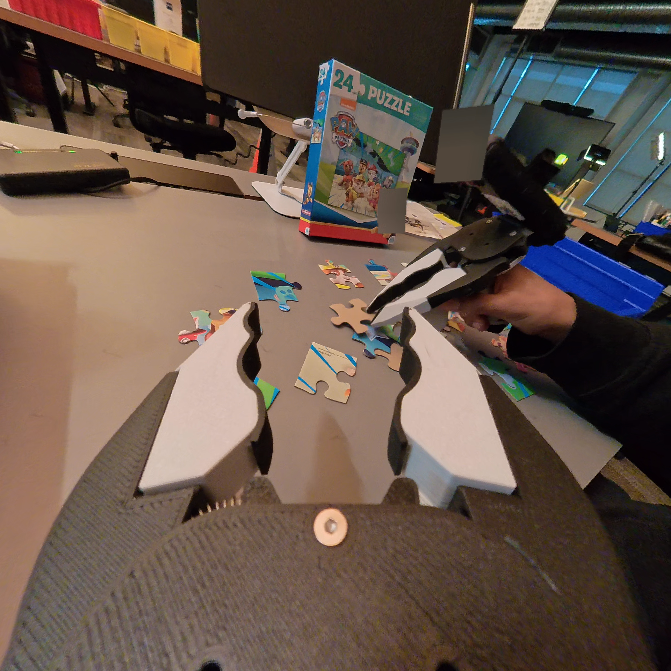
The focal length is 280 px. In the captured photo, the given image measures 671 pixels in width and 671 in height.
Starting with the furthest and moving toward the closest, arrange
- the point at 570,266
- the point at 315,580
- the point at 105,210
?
the point at 570,266
the point at 105,210
the point at 315,580

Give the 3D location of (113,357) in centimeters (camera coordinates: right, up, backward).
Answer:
(-15.6, -1.6, -19.8)

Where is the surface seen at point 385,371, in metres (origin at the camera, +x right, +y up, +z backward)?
(0.050, -0.035, -0.276)

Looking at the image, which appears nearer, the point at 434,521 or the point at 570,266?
the point at 434,521

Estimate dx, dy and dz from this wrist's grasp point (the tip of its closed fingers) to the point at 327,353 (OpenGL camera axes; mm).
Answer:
(-7, -32, -115)

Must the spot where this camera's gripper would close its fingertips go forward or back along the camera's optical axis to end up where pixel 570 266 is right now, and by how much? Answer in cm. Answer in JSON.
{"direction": "forward", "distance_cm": 34.3}

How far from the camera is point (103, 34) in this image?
1126 millimetres

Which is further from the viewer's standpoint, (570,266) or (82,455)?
(570,266)

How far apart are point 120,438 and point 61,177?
42.0cm

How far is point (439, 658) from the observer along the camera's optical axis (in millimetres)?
37

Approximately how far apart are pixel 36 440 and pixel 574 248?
0.904 meters

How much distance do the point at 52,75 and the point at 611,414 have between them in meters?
2.132

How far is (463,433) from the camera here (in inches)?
2.82

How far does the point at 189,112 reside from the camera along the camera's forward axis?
1.763 meters

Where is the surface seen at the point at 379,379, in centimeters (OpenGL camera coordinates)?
(4.1, -4.1, -26.4)

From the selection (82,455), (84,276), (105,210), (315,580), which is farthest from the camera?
(105,210)

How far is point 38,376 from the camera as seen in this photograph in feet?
0.569

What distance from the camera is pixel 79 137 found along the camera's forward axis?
47.7 cm

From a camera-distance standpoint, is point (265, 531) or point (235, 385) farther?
point (235, 385)

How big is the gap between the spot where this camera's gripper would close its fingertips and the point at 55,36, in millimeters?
1670

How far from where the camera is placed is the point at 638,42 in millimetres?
4284

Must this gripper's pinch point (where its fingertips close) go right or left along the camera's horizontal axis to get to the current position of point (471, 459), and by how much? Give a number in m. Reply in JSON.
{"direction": "right", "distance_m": 0.032}

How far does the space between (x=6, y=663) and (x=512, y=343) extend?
40.4 centimetres

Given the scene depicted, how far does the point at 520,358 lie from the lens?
1.012 feet

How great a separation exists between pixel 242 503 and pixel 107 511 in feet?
0.085

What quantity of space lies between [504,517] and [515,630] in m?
0.019

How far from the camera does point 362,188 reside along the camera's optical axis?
1.471 ft
